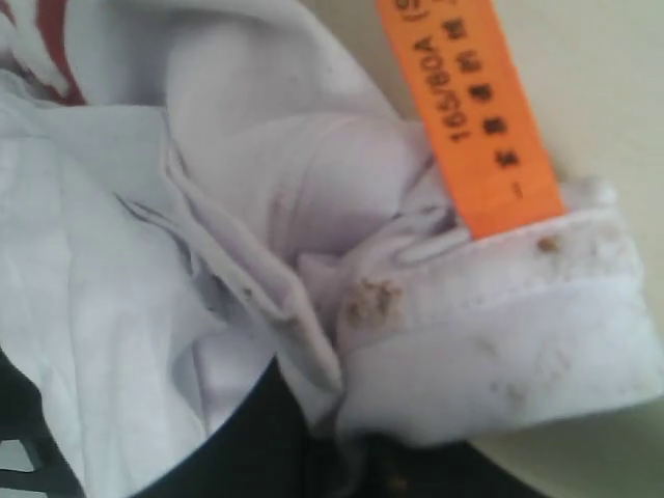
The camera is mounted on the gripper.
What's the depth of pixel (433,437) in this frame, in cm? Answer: 7.3 cm.
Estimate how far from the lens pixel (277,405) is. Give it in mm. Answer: 84 mm.
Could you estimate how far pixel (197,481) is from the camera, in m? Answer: 0.063 m.
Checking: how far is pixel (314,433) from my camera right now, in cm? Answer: 8.3 cm.
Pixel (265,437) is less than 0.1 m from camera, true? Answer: Yep.
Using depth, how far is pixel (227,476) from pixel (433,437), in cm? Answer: 2.9 cm.
